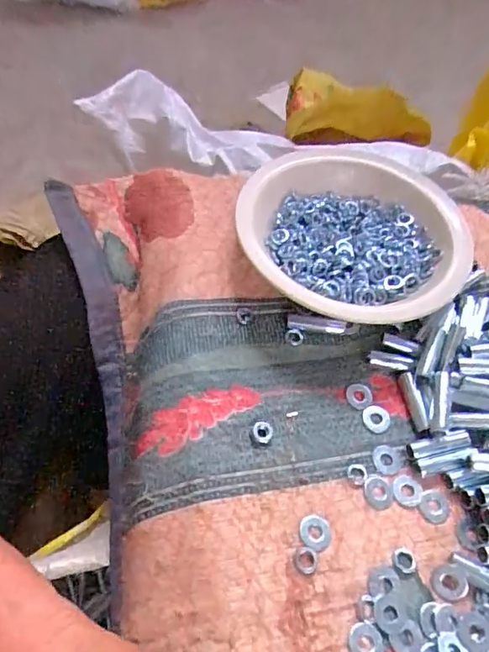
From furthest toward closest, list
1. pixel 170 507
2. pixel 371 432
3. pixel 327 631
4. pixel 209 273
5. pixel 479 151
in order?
pixel 479 151
pixel 209 273
pixel 371 432
pixel 170 507
pixel 327 631

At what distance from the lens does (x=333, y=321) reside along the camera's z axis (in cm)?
35.2

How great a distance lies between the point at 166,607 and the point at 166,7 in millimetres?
1303

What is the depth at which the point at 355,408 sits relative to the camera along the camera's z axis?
13.02 inches

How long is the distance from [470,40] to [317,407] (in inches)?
45.19

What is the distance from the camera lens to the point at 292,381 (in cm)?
33.7

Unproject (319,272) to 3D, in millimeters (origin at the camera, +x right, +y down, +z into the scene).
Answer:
(54, -38, 350)

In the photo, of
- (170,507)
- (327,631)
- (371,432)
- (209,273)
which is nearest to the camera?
(327,631)

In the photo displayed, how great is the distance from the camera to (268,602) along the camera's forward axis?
0.258 metres

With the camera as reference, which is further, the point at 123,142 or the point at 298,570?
the point at 123,142

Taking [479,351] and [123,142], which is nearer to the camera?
[479,351]

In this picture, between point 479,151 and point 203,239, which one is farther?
point 479,151

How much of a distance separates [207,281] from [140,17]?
3.648ft

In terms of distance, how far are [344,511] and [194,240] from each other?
8.54 inches

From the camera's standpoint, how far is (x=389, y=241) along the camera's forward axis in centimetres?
37.0

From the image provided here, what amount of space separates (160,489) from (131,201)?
244 mm

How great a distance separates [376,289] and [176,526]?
0.203m

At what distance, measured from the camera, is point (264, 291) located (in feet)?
1.222

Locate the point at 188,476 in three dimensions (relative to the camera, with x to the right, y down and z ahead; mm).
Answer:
(-34, 91, 293)

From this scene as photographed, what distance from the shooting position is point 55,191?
375mm

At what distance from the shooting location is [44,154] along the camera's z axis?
133.0cm

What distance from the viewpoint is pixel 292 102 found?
3.548 ft

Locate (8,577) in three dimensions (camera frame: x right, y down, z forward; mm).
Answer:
(-103, 110, 213)
